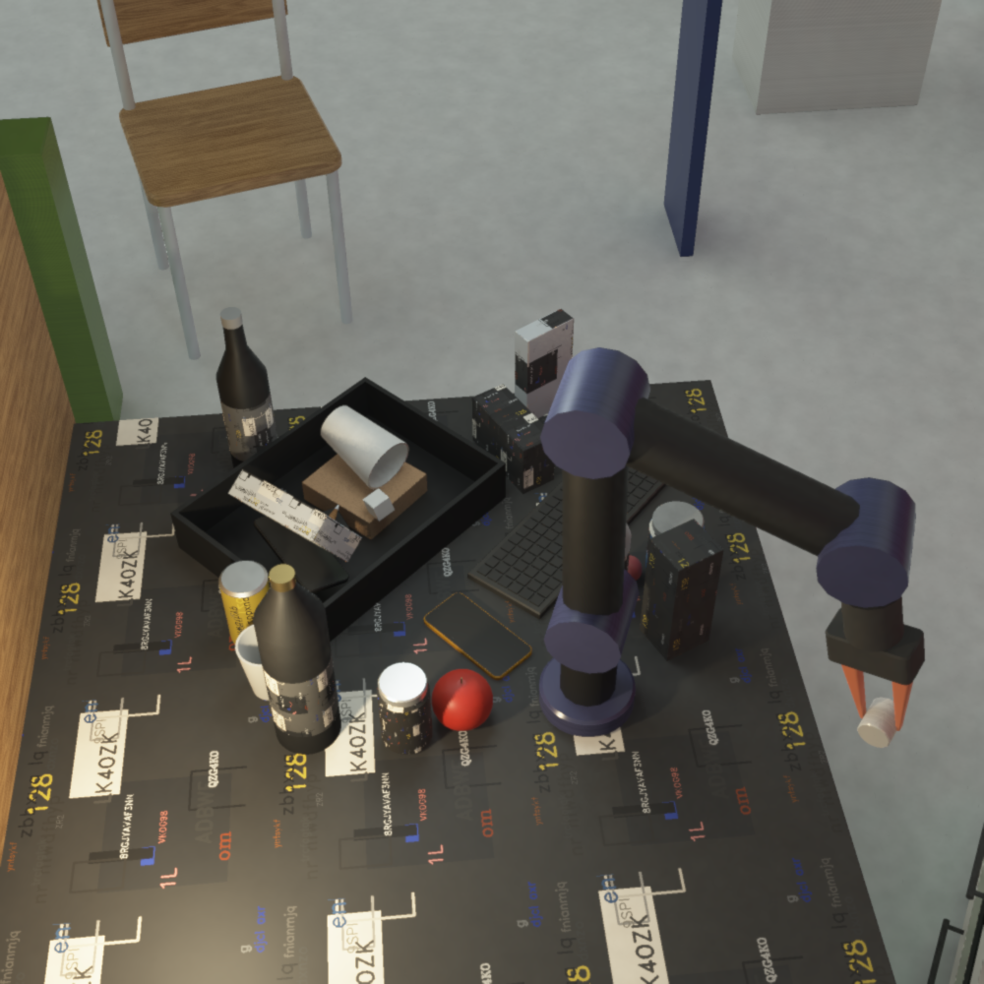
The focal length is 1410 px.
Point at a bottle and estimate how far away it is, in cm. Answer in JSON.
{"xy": [297, 664], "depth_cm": 171.5}
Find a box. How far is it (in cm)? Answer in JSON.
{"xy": [512, 437], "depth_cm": 213.4}
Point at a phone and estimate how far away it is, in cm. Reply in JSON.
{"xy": [302, 556], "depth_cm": 200.5}
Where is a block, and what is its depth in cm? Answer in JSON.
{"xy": [378, 504], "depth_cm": 206.5}
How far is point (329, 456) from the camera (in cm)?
223.9
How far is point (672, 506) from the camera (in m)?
2.02
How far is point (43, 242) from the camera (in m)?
2.80
